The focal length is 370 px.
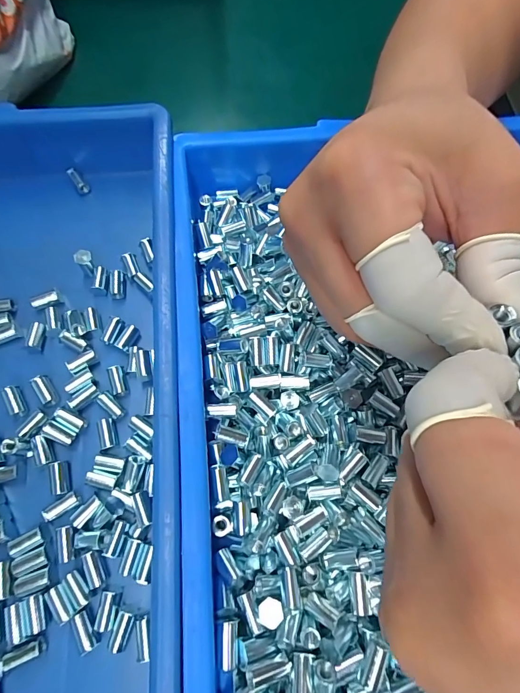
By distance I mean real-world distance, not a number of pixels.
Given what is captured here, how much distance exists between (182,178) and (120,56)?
0.240 meters

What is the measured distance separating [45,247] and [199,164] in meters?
0.123

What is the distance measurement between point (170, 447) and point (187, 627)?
71 mm

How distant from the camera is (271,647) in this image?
159 millimetres

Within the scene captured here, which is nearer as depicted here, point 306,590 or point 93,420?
point 306,590

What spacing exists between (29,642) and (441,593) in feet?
0.633

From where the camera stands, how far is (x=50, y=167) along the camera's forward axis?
0.877 feet

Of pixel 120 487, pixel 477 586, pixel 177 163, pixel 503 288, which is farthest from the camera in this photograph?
pixel 177 163

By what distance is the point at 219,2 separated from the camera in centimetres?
37.1

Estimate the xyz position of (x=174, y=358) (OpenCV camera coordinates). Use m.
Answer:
(-0.043, 0.006, 0.187)

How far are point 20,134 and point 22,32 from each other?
0.110m

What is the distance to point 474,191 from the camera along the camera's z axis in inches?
5.05

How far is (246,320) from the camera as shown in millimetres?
229

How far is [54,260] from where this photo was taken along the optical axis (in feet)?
0.859

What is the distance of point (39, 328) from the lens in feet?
0.735

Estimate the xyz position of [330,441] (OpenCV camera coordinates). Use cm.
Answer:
(3.7, 5.0, 19.6)

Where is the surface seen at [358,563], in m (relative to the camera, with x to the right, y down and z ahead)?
(0.044, 0.097, 0.167)

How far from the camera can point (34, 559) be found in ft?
0.595

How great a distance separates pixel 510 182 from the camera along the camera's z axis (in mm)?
126

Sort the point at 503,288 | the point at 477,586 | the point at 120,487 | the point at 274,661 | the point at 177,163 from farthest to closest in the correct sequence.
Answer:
the point at 177,163 > the point at 120,487 > the point at 274,661 > the point at 503,288 > the point at 477,586

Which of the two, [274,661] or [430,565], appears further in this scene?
[274,661]

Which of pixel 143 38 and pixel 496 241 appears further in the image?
pixel 143 38
